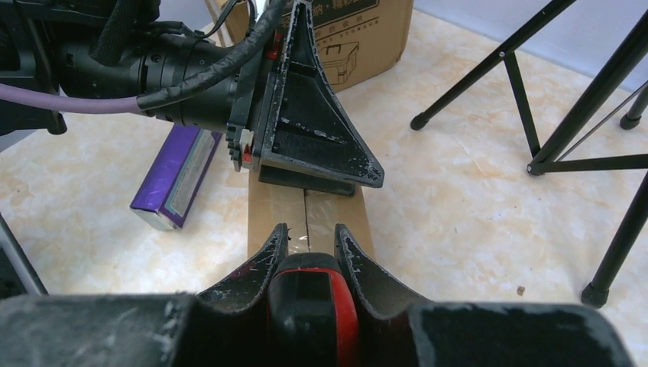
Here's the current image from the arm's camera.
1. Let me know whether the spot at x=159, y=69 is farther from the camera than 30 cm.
no
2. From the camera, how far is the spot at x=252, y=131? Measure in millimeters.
189 mm.
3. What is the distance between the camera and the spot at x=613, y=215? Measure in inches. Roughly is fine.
Estimated at 15 in.
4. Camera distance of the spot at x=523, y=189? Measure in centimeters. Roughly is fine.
It's 40 cm away.
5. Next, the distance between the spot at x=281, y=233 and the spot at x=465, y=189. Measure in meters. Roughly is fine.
Somewhere around 0.34 m.
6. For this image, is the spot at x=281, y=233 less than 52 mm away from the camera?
no
